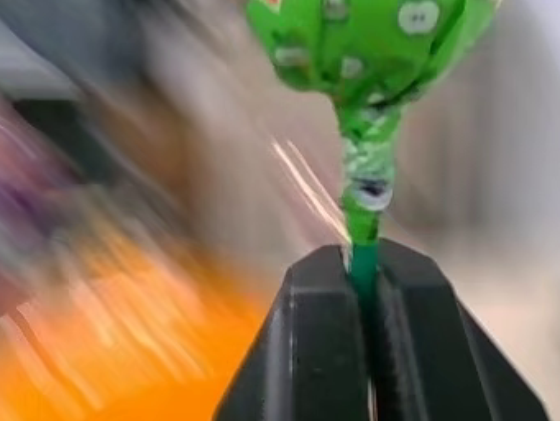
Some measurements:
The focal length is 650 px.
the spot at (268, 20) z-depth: 0.087 m.
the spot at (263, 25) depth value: 0.089 m.
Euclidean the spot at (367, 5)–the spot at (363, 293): 0.036 m.
